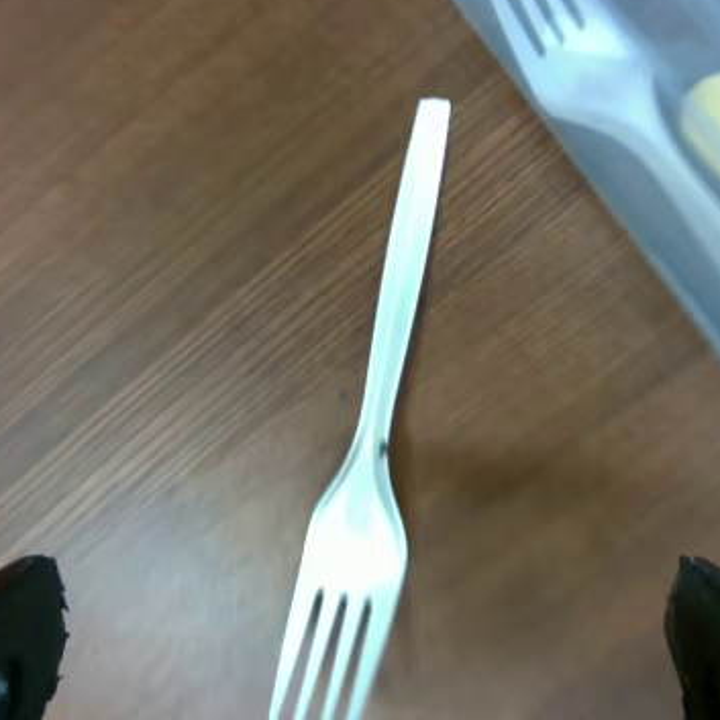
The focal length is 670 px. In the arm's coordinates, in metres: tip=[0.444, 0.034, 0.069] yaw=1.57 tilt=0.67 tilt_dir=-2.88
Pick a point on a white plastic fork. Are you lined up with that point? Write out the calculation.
White plastic fork: pixel (374, 455)
Where the gripper would land if lowered vertically: (425, 539)
Gap right in the picture ≈ -0.013 m
Gap up in the picture ≈ 0.022 m
Picture right, in the arm's axes = (cos(yaw), sin(yaw)) = (cos(1.57), sin(1.57)) = (0.001, 1.000)
Picture up, in the arm's axes = (-sin(yaw), cos(yaw)) = (-1.000, 0.001)
Move = gap right × picture right + gap up × picture up = -0.013 × (0.001, 1.000) + 0.022 × (-1.000, 0.001) = (-0.022, -0.013) m
New position = tip + move = (0.444, 0.034) + (-0.022, -0.013) = (0.422, 0.021) m
Length of the move = √((-0.022)² + (-0.013)²) = 0.026 m
Lined up (within 0.02 m)? 0.026 ≥ 0.02, so no
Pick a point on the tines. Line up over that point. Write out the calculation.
Tines: pixel (357, 647)
Where the gripper would land if lowered vertically: (425, 539)
Gap right in the picture ≈ -0.017 m
Gap up in the picture ≈ -0.027 m
Picture right, in the arm's axes = (cos(yaw), sin(yaw)) = (cos(1.57), sin(1.57)) = (0.001, 1.000)
Picture up, in the arm's axes = (-sin(yaw), cos(yaw)) = (-1.000, 0.001)
Move = gap right × picture right + gap up × picture up = -0.017 × (0.001, 1.000) + (-0.027) × (-1.000, 0.001) = (0.027, -0.017) m
New position = tip + move = (0.444, 0.034) + (0.027, -0.017) = (0.471, 0.017) m
Length of the move = √(0.027² + (-0.017)²) = 0.032 m
Already lined up (within 0.02 m)? 0.032 ≥ 0.02, so no
